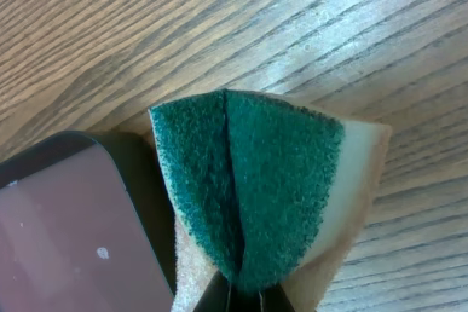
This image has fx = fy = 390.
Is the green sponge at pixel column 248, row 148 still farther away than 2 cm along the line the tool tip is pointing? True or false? false
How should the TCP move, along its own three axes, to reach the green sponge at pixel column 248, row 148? 0.1 cm to the right; 3.6 cm up; 0.6 cm forward
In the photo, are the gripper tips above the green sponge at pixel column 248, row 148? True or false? false
